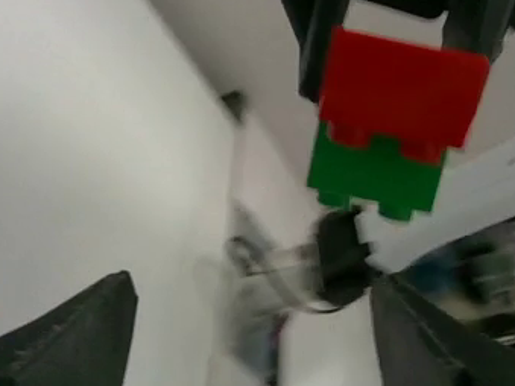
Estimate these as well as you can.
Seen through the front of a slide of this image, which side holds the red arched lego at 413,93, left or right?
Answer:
right
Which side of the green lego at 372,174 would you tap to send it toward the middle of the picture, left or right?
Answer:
right
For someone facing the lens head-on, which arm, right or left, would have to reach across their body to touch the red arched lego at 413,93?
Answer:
right
